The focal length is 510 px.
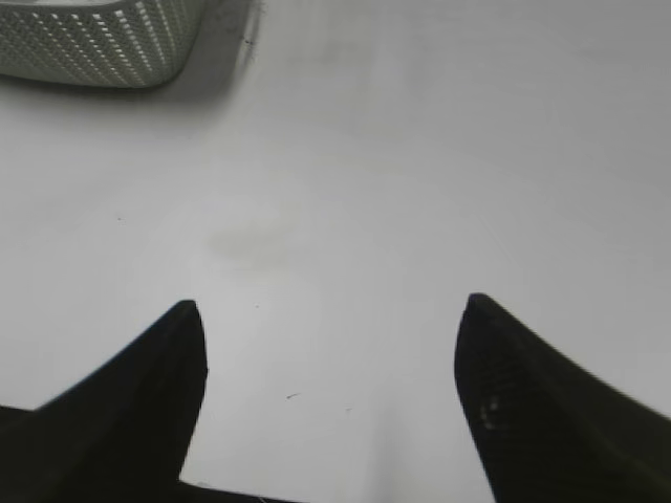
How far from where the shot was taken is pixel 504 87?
35.7cm

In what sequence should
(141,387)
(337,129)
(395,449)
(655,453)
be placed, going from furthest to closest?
1. (337,129)
2. (395,449)
3. (141,387)
4. (655,453)

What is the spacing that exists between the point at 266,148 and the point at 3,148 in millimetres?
191

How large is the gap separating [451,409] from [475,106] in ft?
0.65

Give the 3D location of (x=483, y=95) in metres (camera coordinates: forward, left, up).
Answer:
(0.356, -0.101, 0.094)

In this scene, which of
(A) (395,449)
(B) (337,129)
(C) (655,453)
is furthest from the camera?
(B) (337,129)

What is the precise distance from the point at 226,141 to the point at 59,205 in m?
0.12

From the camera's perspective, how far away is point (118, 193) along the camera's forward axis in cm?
35.3

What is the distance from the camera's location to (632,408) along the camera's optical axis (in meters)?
0.07

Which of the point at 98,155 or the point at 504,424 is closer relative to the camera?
the point at 504,424

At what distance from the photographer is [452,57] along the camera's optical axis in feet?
1.21

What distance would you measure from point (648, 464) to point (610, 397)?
1.9 cm

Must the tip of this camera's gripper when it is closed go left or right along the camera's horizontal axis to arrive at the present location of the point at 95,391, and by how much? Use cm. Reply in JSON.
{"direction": "left", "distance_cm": 3.6}

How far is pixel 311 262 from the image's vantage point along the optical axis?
0.33 meters

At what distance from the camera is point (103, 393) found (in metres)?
0.08

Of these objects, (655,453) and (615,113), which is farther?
(615,113)

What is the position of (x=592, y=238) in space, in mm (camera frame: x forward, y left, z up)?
(317, -156, -4)

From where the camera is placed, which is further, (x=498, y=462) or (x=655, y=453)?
(x=498, y=462)

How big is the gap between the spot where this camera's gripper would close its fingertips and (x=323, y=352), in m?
0.19

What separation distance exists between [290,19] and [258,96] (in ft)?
0.22

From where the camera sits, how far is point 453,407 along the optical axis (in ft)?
0.95

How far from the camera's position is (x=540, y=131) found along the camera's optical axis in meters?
0.34

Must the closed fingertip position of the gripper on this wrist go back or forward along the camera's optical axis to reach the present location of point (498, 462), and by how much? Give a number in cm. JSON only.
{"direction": "back", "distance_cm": 2.3}

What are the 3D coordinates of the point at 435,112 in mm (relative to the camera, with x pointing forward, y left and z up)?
(354, -67, 82)

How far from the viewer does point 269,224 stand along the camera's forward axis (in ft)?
1.10

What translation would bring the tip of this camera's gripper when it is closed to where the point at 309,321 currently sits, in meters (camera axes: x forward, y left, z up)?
(0.192, 0.016, -0.029)

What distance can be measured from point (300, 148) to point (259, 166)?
0.100ft
